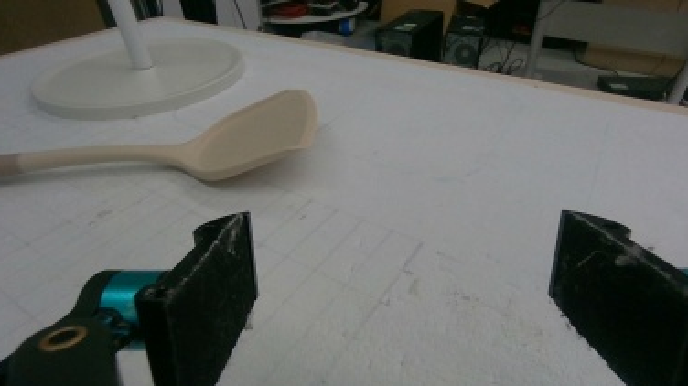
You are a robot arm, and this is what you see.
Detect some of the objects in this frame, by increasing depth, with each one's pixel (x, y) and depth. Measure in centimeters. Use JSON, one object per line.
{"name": "white round stand base", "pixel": [185, 72], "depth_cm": 41.3}
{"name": "black computer tower", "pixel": [465, 35], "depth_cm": 161.6}
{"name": "black computer tower", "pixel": [418, 33], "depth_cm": 163.2}

